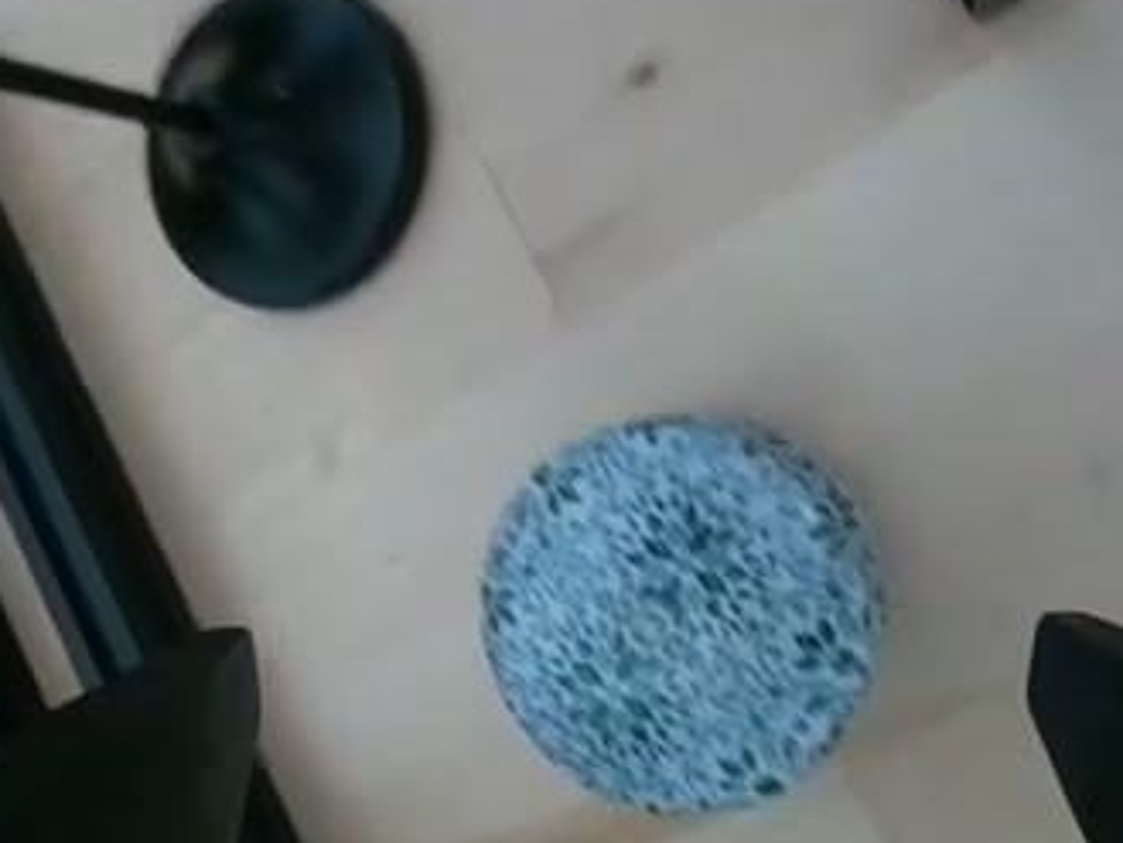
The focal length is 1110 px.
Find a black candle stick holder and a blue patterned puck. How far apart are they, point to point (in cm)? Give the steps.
Black candle stick holder: at (288, 141), depth ≈ 23.7 cm
Blue patterned puck: at (680, 616), depth ≈ 18.1 cm
Gap in the image plane ≈ 12.2 cm
Depth gap = 23.7 − 18.1 = 5.6 cm
Total distance = √(gap in the image plane² + depth gap²) = √(12.2² + 5.6²) = 13.4 cm
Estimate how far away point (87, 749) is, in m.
0.078
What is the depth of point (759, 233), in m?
0.204
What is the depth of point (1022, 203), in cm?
18.5
